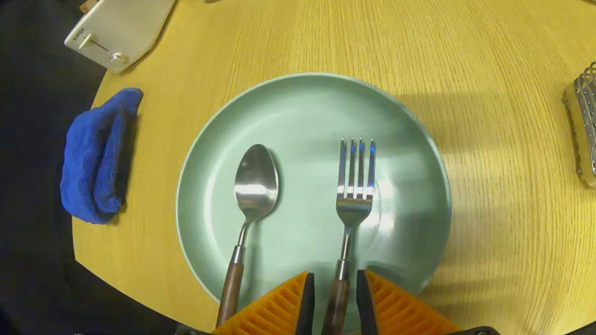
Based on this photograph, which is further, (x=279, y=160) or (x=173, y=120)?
(x=173, y=120)

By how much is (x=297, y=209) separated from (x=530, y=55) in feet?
0.78

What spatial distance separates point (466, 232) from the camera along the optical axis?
13.4 cm

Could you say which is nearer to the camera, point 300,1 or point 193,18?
point 300,1

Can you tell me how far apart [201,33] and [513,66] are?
0.34 m

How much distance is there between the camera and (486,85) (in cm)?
14.5

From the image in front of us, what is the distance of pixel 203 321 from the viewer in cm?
19.3

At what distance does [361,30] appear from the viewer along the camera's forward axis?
0.19m

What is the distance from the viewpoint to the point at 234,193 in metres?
0.18

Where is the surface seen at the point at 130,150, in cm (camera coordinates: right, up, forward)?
(-21.5, 2.5, 28.3)

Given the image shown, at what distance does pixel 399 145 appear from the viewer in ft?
0.49

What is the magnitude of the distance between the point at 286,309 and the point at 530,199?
16.6cm

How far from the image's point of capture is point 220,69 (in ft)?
0.80

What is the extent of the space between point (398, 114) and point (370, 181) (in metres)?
0.05

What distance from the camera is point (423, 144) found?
13.6cm

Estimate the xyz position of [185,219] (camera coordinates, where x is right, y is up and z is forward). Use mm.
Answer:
(-89, -45, 189)

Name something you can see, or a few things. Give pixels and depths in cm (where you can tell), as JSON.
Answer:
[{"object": "spoon", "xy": [256, 185], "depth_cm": 18.0}, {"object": "fork", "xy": [355, 183], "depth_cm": 16.0}, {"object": "folded blue cloth", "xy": [98, 154]}, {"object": "white toaster", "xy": [126, 18]}, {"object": "pale green plate", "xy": [410, 194], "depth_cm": 14.4}]

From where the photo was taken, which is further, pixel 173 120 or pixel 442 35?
pixel 173 120
